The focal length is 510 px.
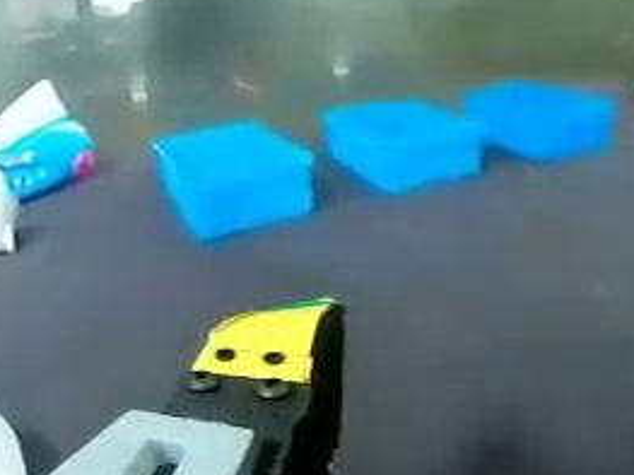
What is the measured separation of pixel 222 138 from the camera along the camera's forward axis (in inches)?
21.36

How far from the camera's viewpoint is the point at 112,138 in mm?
648

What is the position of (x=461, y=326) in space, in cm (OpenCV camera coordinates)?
(7.9, 5.3, 28.6)

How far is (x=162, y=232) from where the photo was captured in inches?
17.47

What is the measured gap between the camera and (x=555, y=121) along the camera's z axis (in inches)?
19.05

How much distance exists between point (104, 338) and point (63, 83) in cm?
42.7

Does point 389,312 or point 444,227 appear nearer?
point 389,312

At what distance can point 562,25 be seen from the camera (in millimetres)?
799

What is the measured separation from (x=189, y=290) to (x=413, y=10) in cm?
56.4

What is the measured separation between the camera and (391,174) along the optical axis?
1.519ft

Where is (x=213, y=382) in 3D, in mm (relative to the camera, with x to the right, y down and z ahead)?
(-21, 27, 93)

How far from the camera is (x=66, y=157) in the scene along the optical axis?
1.762ft

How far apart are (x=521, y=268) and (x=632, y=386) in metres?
0.132

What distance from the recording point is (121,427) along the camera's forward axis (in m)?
0.081

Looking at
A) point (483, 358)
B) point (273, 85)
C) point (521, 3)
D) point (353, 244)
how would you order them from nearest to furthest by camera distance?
point (483, 358) → point (353, 244) → point (273, 85) → point (521, 3)

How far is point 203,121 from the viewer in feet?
2.229

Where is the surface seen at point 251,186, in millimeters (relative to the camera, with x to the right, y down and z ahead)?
(-53, -38, 416)

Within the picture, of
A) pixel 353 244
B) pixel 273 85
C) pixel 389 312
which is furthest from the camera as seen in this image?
pixel 273 85

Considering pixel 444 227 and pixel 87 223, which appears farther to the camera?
pixel 87 223

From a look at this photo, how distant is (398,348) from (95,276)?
0.797 feet

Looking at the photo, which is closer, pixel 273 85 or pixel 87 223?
pixel 87 223

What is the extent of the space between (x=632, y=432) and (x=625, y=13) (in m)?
0.991

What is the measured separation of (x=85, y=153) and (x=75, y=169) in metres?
0.023
